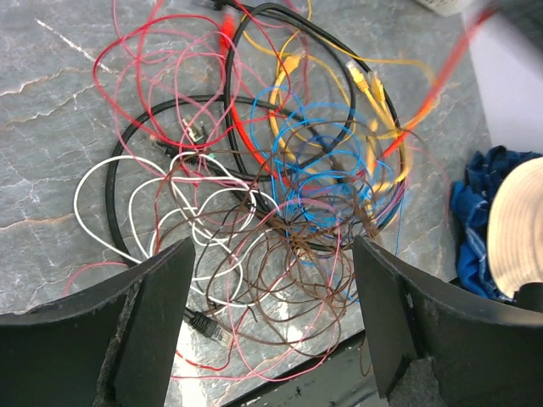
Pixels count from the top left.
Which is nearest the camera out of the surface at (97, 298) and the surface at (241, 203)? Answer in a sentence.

The nearer one is the surface at (97, 298).

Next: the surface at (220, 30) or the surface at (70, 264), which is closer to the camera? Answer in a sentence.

The surface at (70, 264) is closer to the camera.

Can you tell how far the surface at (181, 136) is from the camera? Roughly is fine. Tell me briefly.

0.30 m from the camera.

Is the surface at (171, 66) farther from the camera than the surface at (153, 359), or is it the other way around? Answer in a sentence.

The surface at (171, 66) lies farther out.

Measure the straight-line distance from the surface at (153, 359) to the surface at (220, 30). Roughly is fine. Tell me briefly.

About 0.33 m apart.

